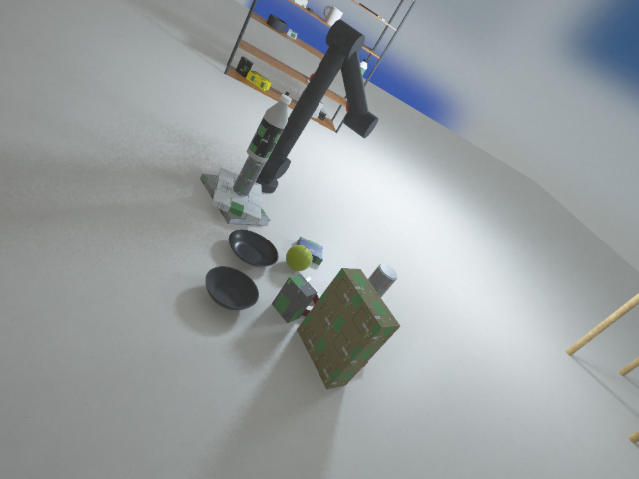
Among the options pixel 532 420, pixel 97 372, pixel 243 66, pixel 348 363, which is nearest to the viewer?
pixel 97 372

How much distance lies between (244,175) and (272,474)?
0.804m

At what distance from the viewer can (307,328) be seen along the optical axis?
37.91 inches

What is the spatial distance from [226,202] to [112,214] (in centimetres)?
31.3

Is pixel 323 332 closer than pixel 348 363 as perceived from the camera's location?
No

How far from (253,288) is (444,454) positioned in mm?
579

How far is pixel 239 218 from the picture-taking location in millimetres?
1201

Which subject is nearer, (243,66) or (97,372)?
(97,372)

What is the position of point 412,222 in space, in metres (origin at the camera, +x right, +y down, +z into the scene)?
(0.459, -0.086, 2.018)

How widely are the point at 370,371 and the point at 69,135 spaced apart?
101.9cm

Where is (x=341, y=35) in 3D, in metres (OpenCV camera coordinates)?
(0.068, -0.614, 1.236)

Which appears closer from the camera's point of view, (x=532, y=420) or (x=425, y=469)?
(x=425, y=469)

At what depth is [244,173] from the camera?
1219 mm

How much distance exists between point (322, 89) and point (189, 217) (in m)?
0.588

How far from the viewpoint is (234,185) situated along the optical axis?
1254 mm

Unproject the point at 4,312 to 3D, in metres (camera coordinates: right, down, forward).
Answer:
(-0.511, 0.119, 0.667)

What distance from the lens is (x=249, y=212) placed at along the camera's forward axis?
121.3cm

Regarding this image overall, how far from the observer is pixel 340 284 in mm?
891

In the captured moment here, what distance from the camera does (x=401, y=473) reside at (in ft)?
2.726

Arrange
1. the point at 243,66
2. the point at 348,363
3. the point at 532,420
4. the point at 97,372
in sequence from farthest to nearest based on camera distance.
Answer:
the point at 243,66
the point at 532,420
the point at 348,363
the point at 97,372

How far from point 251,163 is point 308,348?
0.564 m

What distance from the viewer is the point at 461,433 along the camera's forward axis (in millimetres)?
1017

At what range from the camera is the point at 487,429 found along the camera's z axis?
1.081 metres
